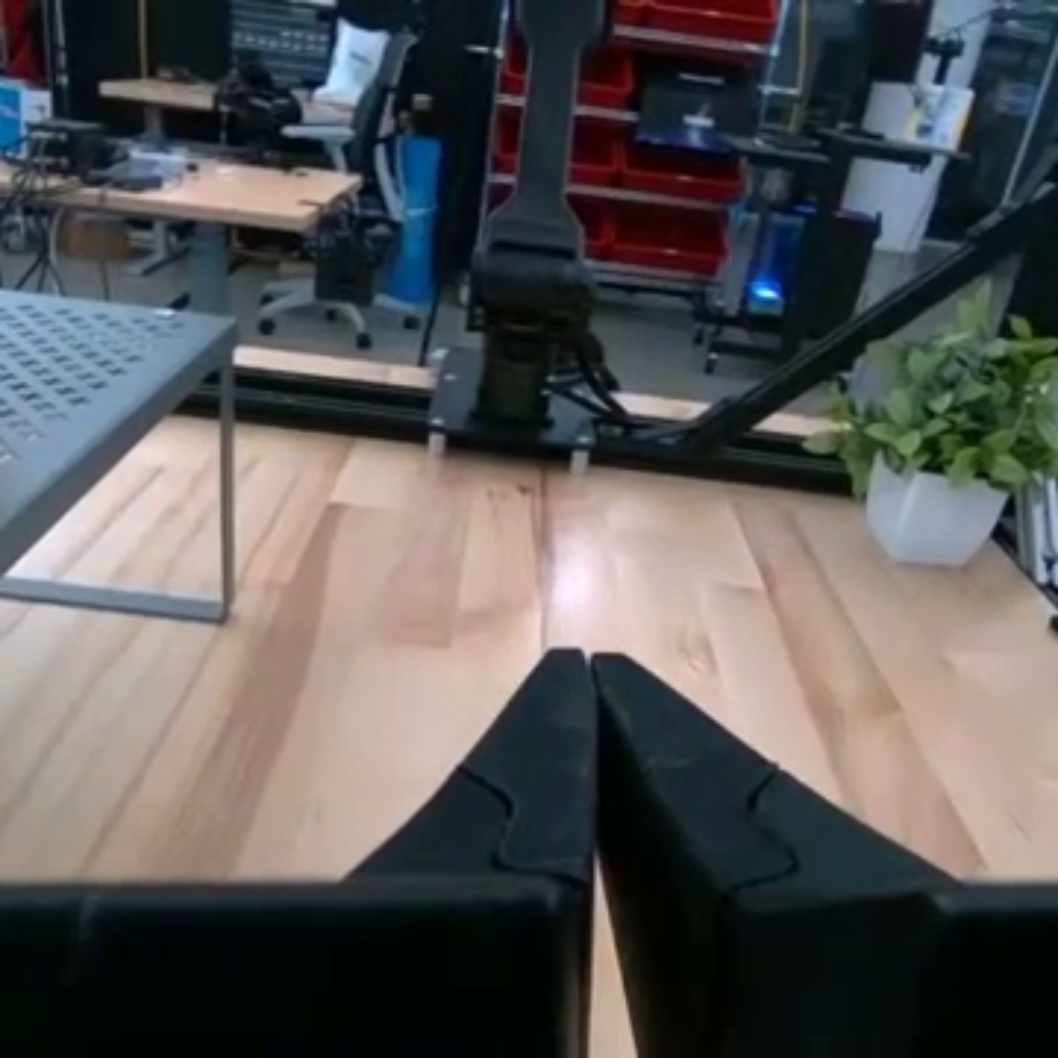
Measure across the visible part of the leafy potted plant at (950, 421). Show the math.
Physical size ~ 12.0 cm
Opposite edges: (904, 342), (1000, 507)
Apparent size = sqrt((1000 - 904)**2 + (507 - 342)**2) = 191 px
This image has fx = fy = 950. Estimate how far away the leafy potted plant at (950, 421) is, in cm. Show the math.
Depth = focal length * physical size / apparent size = 950 * 12.0 / 191 = 59.7 cm
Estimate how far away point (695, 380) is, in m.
3.83
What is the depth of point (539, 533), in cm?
61.0
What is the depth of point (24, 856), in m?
0.33
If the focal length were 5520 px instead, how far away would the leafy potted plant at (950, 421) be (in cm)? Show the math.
Depth = focal length * physical size / apparent size = 5520 * 12.0 / 191 = 346.8 cm
